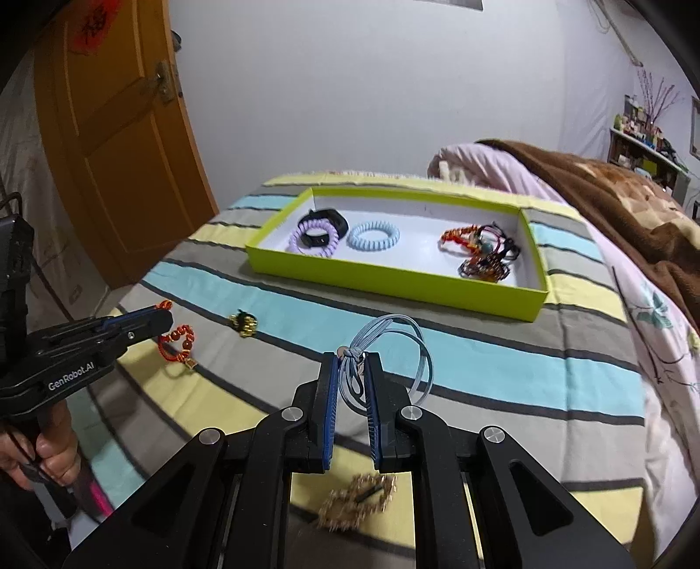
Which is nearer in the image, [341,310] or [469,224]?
[341,310]

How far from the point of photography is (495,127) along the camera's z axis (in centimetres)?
109.9

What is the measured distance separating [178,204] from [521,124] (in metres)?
1.82

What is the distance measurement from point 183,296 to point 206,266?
0.05 meters

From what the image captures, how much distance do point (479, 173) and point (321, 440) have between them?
0.66m

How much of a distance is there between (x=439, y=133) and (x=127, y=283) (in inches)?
76.12

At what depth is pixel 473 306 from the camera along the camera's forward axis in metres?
0.20

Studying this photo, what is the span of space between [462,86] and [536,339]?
139.3 cm

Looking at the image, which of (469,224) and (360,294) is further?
(469,224)

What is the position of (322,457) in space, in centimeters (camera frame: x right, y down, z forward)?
(-0.7, 4.4, 6.3)

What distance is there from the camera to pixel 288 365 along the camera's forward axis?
0.625 ft

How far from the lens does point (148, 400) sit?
6.71 inches

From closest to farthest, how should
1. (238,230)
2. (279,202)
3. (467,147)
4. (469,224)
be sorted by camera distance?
1. (469,224)
2. (238,230)
3. (279,202)
4. (467,147)

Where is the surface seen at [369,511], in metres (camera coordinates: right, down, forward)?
(0.012, 0.118, 0.111)

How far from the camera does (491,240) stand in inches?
10.15

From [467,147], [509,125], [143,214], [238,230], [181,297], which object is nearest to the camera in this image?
[181,297]

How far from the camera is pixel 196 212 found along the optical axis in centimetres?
96.3

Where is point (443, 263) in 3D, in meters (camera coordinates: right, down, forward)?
(0.093, -0.029, 0.247)

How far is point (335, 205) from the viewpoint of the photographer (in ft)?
1.16

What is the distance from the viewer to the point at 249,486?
46 millimetres

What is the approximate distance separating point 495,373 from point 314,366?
0.13m

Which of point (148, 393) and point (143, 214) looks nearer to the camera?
point (148, 393)

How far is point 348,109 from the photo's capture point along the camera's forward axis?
104.0 cm
